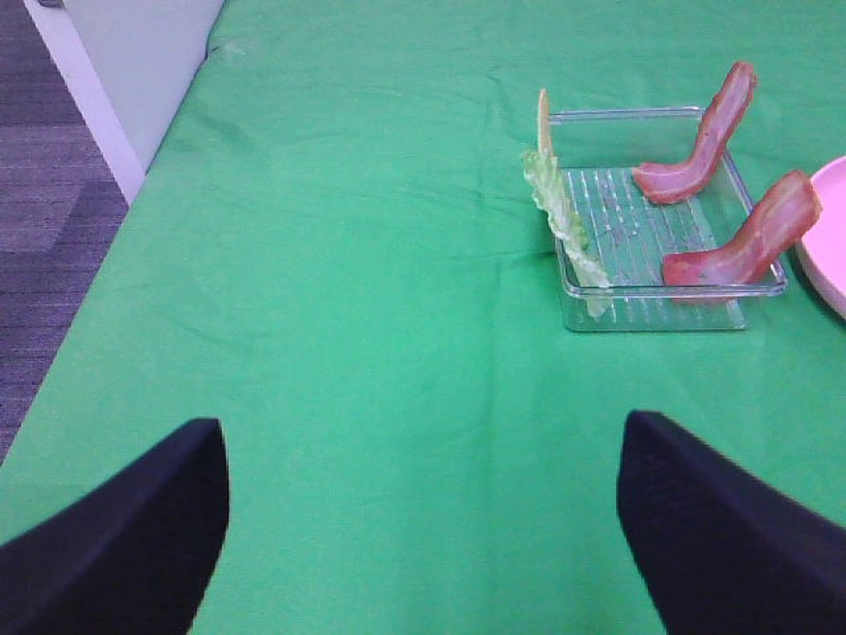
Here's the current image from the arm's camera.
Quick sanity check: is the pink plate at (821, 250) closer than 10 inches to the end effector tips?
No

